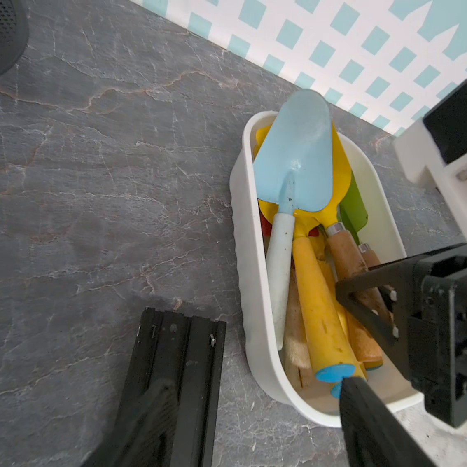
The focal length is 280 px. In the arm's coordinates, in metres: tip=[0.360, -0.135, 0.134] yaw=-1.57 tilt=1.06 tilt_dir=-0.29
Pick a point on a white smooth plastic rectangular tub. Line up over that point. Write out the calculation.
White smooth plastic rectangular tub: at (257, 323)
Going straight down, the gripper lands at: (182, 401)
Gap right in the picture ≈ 0.040 m
Gap up in the picture ≈ 0.044 m
Picture right, in the arm's axes = (cos(yaw), sin(yaw)) = (cos(-1.57), sin(-1.57)) = (0.001, -1.000)
Picture up, in the arm's axes = (-sin(yaw), cos(yaw)) = (1.000, 0.001)
Move = gap right × picture right + gap up × picture up = 0.040 × (0.001, -1.000) + 0.044 × (1.000, 0.001) = (0.044, -0.040) m
New position = tip + move = (0.360, -0.135) + (0.044, -0.040) = (0.404, -0.175) m
Distance to move = √(0.044² + (-0.040)²) = 0.059 m
Already lined up (within 0.02 m)? 0.059 ≥ 0.02, so no
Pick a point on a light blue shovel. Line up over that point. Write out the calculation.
Light blue shovel: at (293, 163)
Going straight down, the gripper lands at: (182, 401)
Gap right in the picture ≈ 0.067 m
Gap up in the picture ≈ 0.177 m
Picture right, in the arm's axes = (cos(yaw), sin(yaw)) = (cos(-1.57), sin(-1.57)) = (0.001, -1.000)
Picture up, in the arm's axes = (-sin(yaw), cos(yaw)) = (1.000, 0.001)
Move = gap right × picture right + gap up × picture up = 0.067 × (0.001, -1.000) + 0.177 × (1.000, 0.001) = (0.177, -0.067) m
New position = tip + move = (0.360, -0.135) + (0.177, -0.067) = (0.537, -0.202) m
Distance to move = √(0.177² + (-0.067)²) = 0.189 m
Already lined up (within 0.02 m)? 0.189 ≥ 0.02, so no
